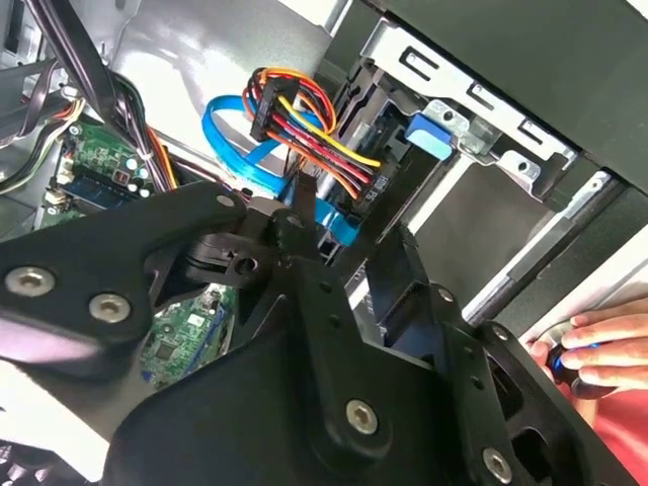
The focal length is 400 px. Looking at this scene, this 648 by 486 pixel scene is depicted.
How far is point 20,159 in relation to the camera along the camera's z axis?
29.6 centimetres

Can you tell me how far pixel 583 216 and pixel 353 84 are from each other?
0.129 metres

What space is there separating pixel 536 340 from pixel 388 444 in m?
0.419

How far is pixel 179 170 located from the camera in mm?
250

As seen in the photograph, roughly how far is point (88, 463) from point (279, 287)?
0.050 metres

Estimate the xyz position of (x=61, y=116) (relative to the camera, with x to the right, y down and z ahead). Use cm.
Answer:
(-16.9, -8.0, 25.6)

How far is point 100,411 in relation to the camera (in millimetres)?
63

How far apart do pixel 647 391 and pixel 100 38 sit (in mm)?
674

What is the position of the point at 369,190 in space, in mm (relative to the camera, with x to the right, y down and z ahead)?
(17, -18, 151)

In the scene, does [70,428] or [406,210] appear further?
[406,210]

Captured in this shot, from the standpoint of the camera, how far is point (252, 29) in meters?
0.266

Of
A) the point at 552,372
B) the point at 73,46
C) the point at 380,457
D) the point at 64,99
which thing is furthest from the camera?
the point at 552,372

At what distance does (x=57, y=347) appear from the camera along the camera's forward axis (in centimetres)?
6.1

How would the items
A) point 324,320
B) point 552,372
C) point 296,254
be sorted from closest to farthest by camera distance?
1. point 324,320
2. point 296,254
3. point 552,372

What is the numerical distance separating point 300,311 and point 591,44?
11.4 centimetres

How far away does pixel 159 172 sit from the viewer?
0.790ft

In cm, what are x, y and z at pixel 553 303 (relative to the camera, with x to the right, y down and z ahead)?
(9.5, 2.6, 16.4)

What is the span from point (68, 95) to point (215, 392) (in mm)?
247

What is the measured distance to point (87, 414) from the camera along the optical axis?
6.2cm

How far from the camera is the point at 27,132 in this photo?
21.8cm

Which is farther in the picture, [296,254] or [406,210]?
[406,210]

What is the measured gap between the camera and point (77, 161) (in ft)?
0.962

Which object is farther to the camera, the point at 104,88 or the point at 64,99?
the point at 64,99
